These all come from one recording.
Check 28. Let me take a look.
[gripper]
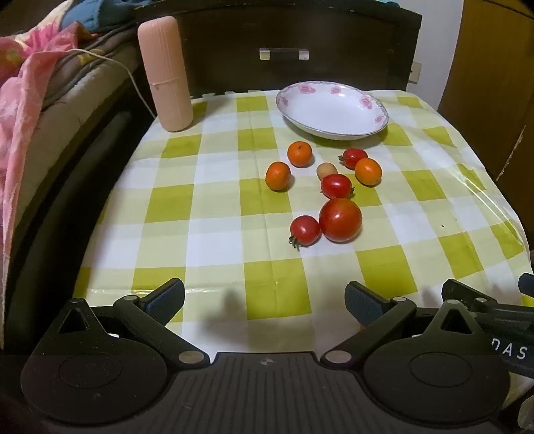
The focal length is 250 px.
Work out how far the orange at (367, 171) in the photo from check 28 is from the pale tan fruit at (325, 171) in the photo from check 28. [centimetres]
5.4
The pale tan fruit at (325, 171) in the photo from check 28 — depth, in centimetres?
28.9
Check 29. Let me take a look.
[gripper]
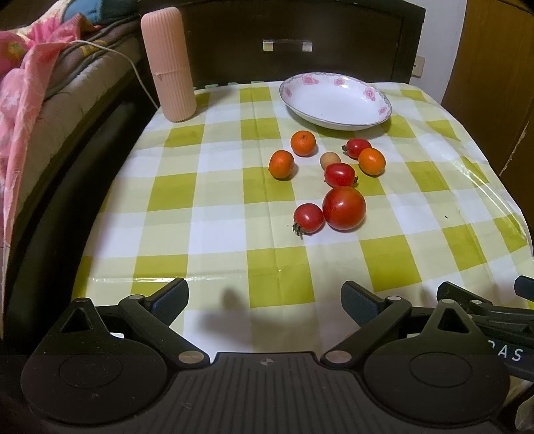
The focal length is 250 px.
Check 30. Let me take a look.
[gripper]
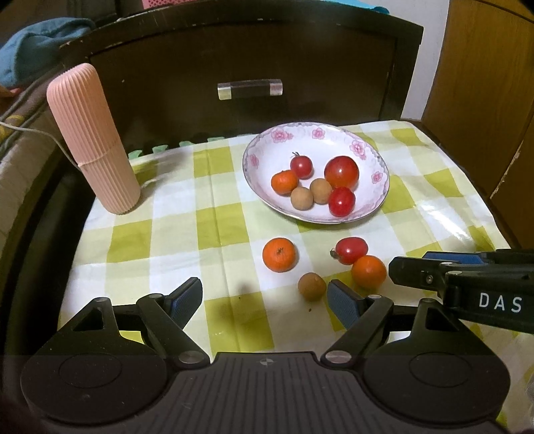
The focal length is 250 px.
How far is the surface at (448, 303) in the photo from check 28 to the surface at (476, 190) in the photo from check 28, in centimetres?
33.6
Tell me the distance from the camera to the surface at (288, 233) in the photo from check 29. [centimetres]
24.9
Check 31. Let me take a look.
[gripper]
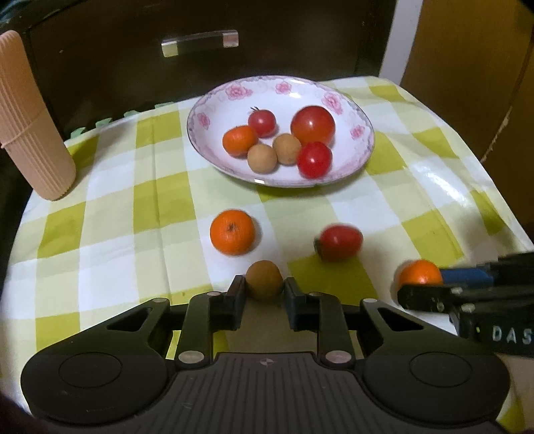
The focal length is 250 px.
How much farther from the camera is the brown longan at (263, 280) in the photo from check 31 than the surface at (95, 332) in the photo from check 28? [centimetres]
8.4
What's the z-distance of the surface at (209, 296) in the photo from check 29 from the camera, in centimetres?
20.9
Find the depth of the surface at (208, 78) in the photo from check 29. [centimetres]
43.5
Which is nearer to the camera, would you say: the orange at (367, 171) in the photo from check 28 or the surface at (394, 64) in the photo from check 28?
orange at (367, 171) in the photo from check 28
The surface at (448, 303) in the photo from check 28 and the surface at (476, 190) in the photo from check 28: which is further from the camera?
surface at (476, 190) in the photo from check 28
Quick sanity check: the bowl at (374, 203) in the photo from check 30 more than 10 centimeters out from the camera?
Yes
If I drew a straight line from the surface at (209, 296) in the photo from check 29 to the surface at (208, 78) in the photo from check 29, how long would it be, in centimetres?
43.1
